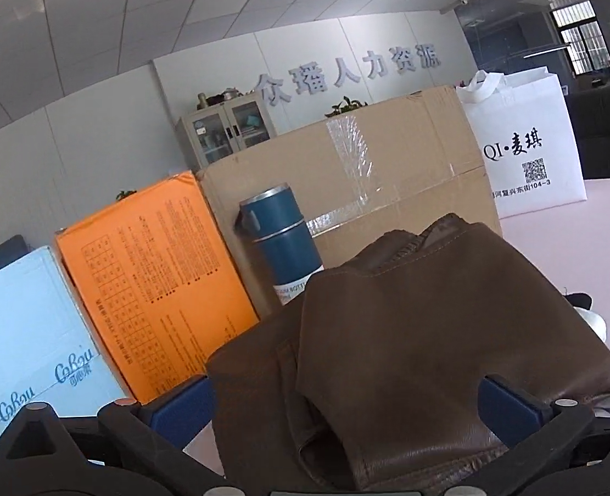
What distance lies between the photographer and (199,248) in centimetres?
49.5

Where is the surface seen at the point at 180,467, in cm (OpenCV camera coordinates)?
(-2.3, 3.9, 6.4)

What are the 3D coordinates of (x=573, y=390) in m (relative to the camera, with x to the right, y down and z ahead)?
(0.139, 0.073, 0.171)

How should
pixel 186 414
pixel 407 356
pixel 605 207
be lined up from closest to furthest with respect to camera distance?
pixel 186 414 < pixel 407 356 < pixel 605 207

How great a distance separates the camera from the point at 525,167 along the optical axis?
66.2 cm

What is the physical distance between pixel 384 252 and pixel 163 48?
13.097 feet

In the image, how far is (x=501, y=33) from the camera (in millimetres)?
5000

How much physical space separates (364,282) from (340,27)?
499.6cm

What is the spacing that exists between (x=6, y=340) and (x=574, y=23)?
651.2 centimetres

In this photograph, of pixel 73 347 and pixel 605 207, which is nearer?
pixel 73 347

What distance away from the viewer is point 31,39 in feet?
6.919

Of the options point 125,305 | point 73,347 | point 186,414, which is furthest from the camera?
point 125,305

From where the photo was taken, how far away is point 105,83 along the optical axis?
11.426ft

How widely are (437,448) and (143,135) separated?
158.84 inches

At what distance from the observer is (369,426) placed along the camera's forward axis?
179 mm

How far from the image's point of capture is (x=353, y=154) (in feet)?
1.787

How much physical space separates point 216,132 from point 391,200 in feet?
11.181

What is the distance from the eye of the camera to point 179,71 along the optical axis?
3746mm

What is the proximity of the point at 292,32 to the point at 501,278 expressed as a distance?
184.61 inches

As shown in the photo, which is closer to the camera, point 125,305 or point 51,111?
point 125,305

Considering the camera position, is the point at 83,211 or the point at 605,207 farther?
the point at 83,211

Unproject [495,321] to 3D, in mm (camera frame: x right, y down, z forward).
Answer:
(113, 42, 223)

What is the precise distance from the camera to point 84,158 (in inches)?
134.62
